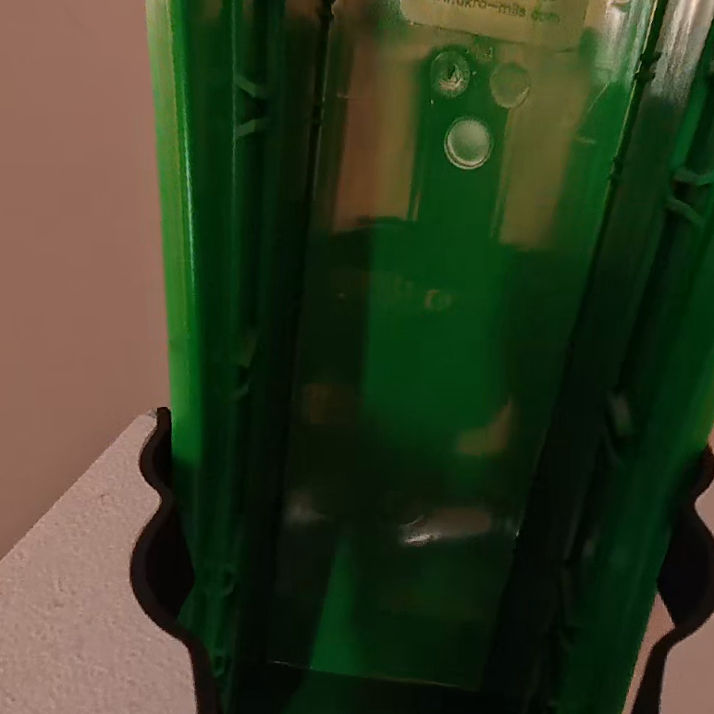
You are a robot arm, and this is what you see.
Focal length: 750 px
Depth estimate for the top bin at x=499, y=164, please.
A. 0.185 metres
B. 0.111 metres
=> A
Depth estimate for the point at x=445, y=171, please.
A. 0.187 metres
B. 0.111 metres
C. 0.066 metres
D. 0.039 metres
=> A
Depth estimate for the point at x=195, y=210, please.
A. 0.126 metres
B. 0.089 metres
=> A
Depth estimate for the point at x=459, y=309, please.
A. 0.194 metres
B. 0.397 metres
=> A
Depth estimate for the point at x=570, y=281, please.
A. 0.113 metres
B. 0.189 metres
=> B
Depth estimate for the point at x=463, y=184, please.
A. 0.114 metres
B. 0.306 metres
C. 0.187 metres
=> C
